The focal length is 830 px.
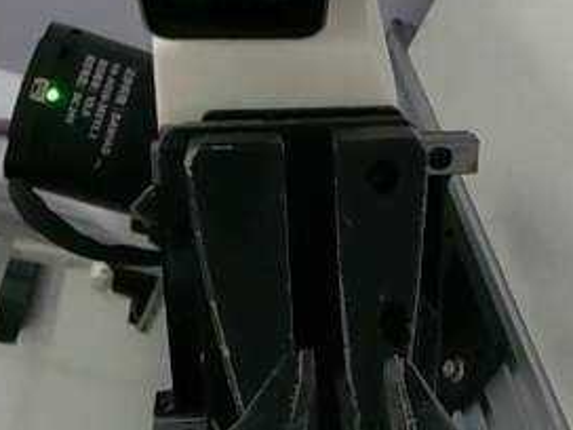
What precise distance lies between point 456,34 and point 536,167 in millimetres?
186

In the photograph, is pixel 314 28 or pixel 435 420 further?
pixel 314 28

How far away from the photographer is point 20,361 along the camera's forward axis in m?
2.577

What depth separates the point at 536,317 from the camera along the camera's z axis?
1.391 ft

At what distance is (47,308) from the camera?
9.005 ft

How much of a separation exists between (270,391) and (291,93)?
9.5 cm

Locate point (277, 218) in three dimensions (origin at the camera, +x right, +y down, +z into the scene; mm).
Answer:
(-2, 1, 179)

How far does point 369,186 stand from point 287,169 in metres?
0.019

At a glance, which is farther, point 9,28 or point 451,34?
point 9,28

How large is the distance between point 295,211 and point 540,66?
0.351m

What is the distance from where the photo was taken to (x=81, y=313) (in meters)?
2.770

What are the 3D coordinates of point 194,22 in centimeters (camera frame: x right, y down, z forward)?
(-2.1, -4.4, 19.3)

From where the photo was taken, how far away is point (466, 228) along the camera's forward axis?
511 millimetres

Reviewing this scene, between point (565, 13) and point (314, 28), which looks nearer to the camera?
point (314, 28)

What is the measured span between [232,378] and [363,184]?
5.0 centimetres

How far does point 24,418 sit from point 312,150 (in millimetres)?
2449

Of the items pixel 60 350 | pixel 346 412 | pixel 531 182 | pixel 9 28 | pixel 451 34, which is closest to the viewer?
pixel 346 412

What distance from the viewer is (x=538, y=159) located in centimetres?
46.3

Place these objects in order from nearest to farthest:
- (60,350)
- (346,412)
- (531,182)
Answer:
(346,412), (531,182), (60,350)

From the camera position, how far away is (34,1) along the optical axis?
70.7 cm

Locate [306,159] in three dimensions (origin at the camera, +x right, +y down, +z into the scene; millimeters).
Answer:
(5, -12, 185)

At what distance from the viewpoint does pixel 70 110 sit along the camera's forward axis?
0.259 m

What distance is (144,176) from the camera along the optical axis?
26.3 cm
